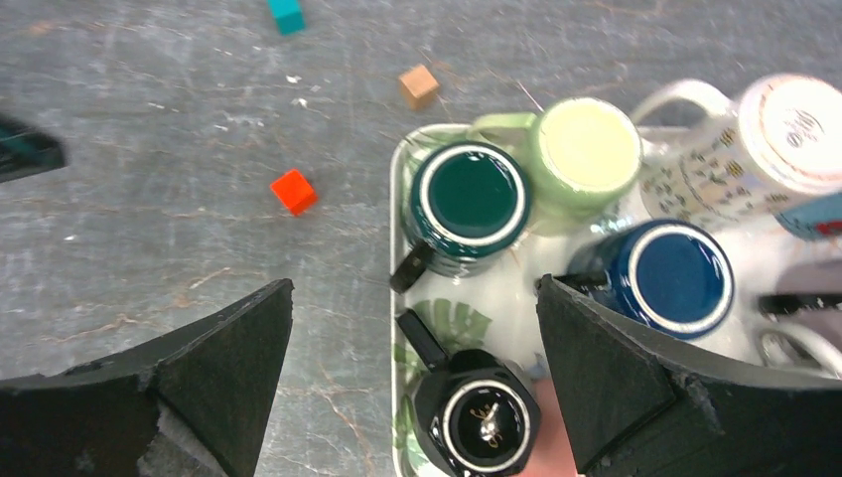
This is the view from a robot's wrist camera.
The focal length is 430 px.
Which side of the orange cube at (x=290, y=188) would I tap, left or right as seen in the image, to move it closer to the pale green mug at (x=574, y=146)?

left

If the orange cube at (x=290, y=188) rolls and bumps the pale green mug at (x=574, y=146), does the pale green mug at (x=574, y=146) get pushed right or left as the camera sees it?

right

